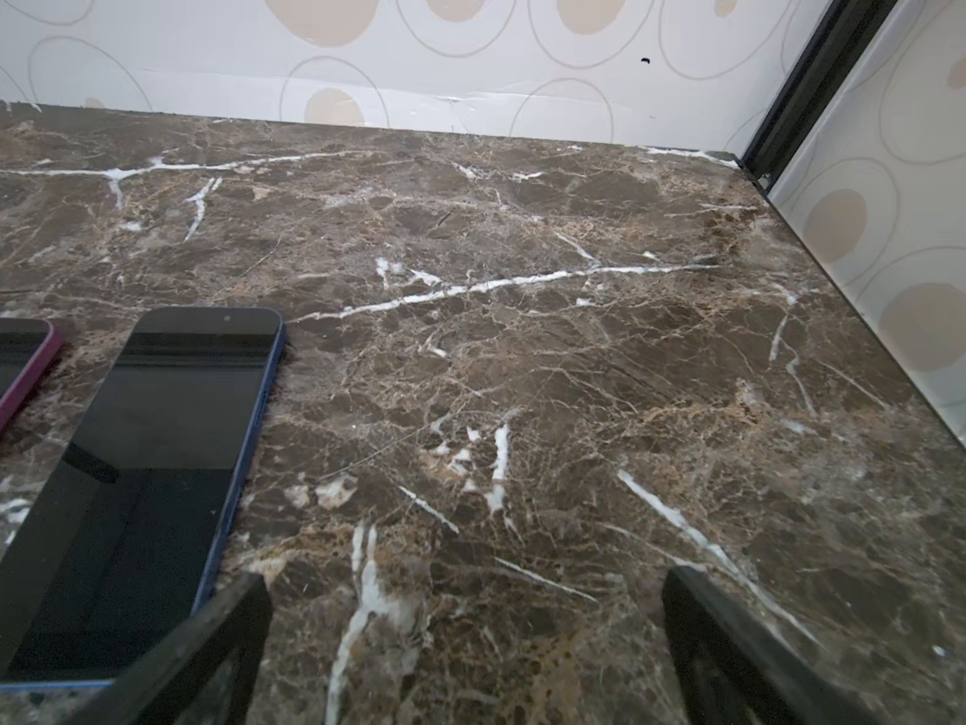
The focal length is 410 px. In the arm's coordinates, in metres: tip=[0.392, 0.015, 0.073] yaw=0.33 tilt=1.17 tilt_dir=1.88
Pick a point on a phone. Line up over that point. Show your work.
Phone: at (106, 570)
Going straight down, the gripper lands at: (452, 637)
Error right in the image ≈ -0.121 m
Error up in the image ≈ 0.017 m
Image right, in the arm's axes = (cos(yaw), sin(yaw)) = (cos(0.33), sin(0.33)) = (0.946, 0.324)
Image up, in the arm's axes = (-sin(yaw), cos(yaw)) = (-0.324, 0.946)
Move = error right × image right + error up × image up = -0.121 × (0.946, 0.324) + 0.017 × (-0.324, 0.946) = (-0.120, -0.023) m
Target = tip + move = (0.392, 0.015) + (-0.120, -0.023) = (0.272, -0.008) m
Length of the move = √((-0.120)² + (-0.023)²) = 0.122 m
Lined up to begin with (within 0.02 m)? 0.122 ≥ 0.02, so no
